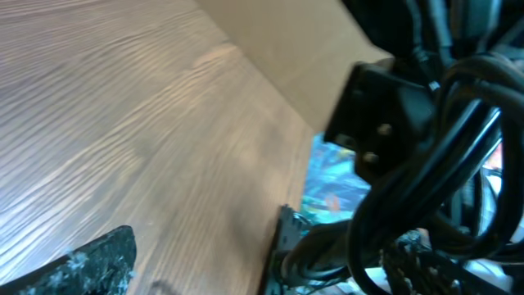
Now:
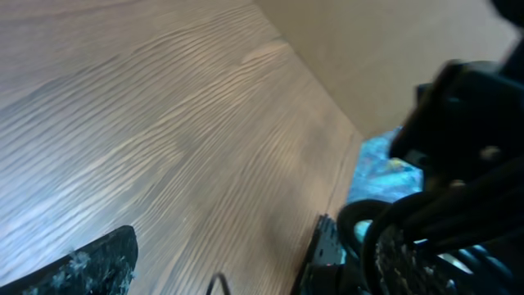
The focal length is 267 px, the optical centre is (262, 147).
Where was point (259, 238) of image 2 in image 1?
[225, 233]
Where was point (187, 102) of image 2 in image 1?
[141, 108]
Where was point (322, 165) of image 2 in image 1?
[278, 159]
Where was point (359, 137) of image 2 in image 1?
[310, 130]
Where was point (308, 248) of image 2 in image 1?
[273, 237]
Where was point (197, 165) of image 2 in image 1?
[158, 169]
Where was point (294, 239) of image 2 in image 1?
[258, 231]
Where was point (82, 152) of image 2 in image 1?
[34, 166]
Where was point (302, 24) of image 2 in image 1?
[249, 28]
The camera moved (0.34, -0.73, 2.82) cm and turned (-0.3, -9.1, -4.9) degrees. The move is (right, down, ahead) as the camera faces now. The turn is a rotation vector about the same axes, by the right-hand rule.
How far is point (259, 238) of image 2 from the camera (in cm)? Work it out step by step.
Match in image 1: (225, 233)
Lens distortion: small
Corrected for the turn = (225, 233) rotated by (0.3, 9.1, 4.9) degrees = (261, 229)
Shift in y = 229 - 238 = -9 px, too small to triangulate
Estimated depth ≈ 45.8 cm
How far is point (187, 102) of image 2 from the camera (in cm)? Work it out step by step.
Match in image 1: (141, 108)
Lens distortion: small
Corrected for the turn = (141, 108) rotated by (0.3, 9.1, 4.9) degrees = (192, 101)
Shift in x = 192 - 187 = 5 px, too small to triangulate
Estimated depth ≈ 47.8 cm
